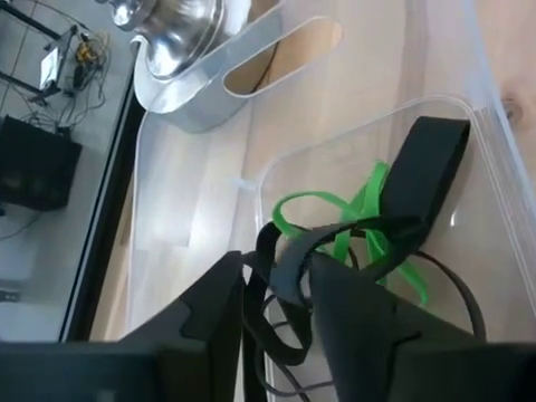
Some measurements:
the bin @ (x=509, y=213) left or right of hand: right
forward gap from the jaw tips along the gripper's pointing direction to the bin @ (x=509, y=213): 3.2 cm
